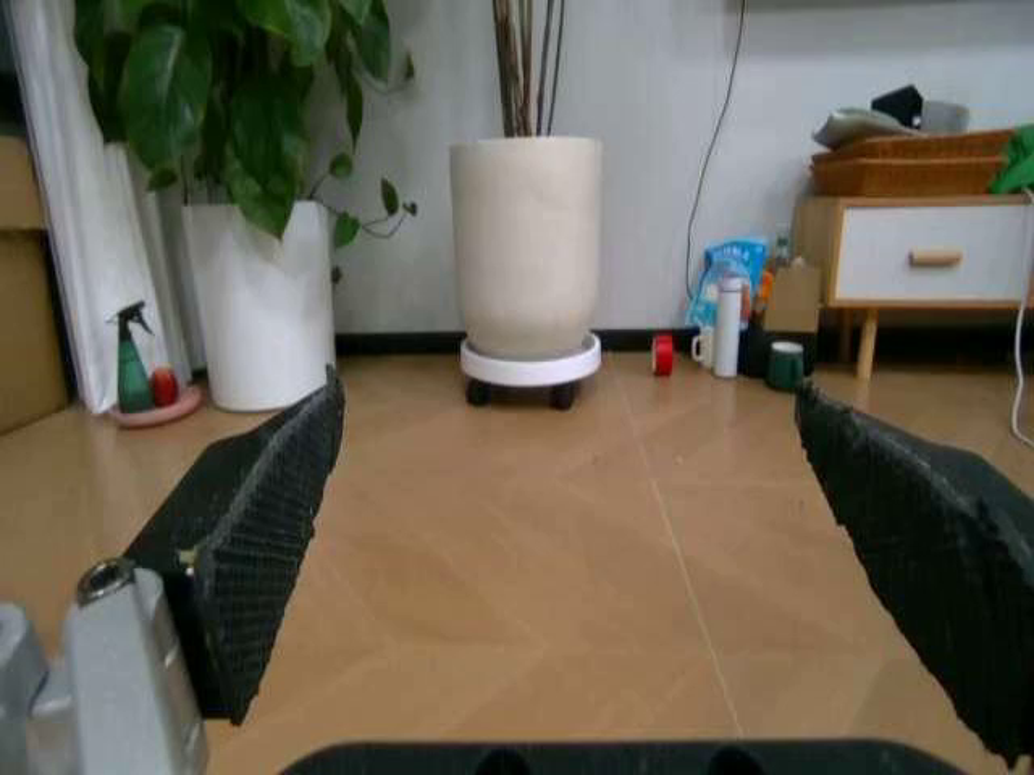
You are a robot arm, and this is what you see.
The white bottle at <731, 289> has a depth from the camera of 1.51 m.
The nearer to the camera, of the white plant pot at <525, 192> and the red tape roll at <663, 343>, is the white plant pot.
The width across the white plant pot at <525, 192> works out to 0.37 m.
